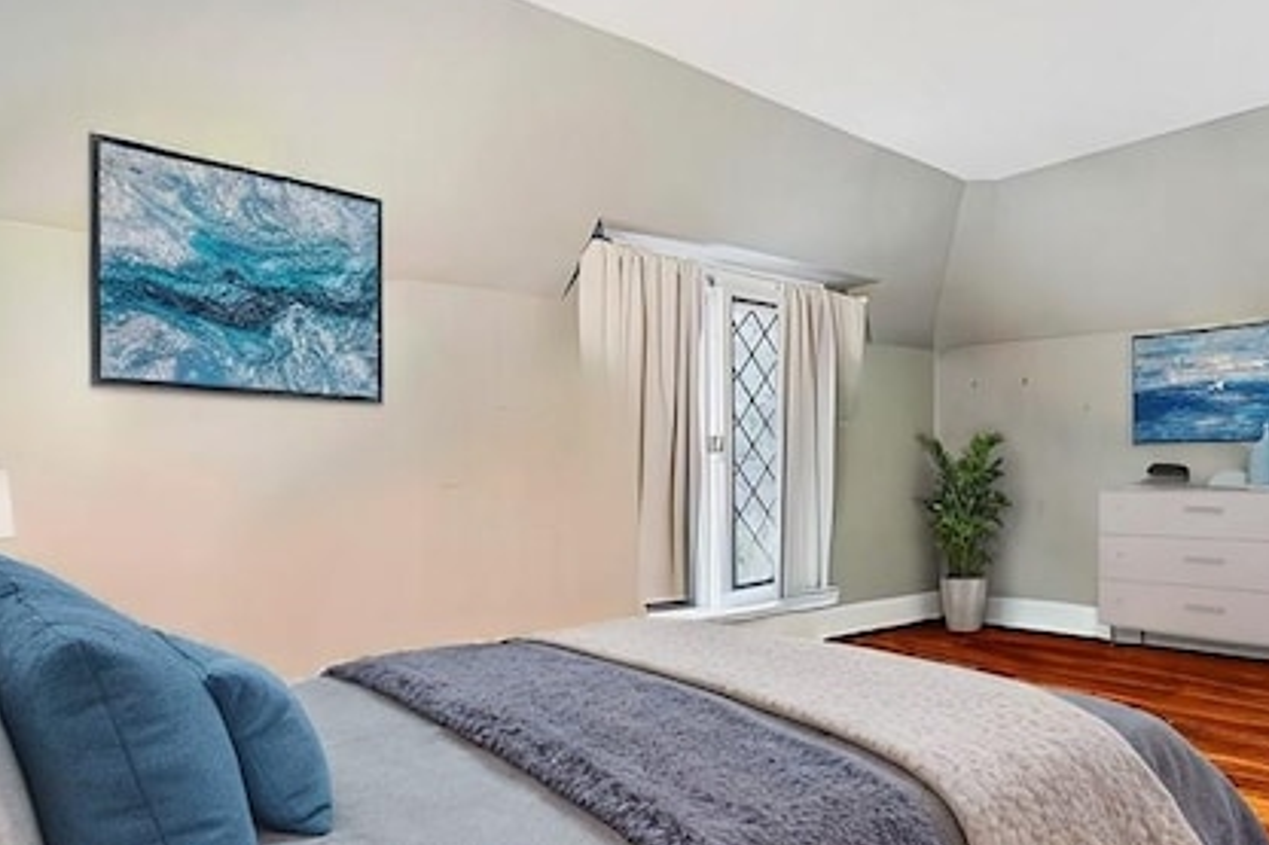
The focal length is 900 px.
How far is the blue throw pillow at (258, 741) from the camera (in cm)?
115.4
